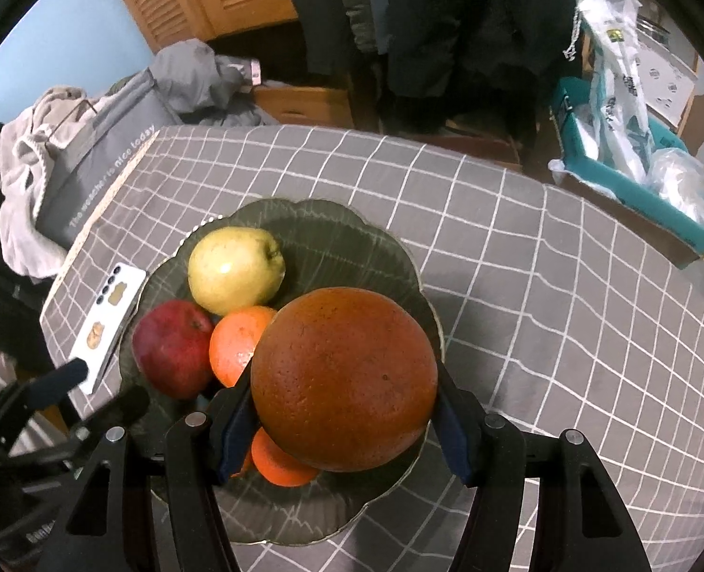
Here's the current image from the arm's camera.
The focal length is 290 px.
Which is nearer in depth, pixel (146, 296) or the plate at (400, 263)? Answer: The plate at (400, 263), it seems.
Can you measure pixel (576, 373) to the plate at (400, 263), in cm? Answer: Approximately 14.7 cm.
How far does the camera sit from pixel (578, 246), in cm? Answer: 18.0 cm from the camera.
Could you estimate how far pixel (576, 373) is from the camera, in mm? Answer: Maybe 150 mm.
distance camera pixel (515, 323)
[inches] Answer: I'd say 6.6 in.
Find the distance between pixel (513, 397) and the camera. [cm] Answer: 14.8 cm or so.
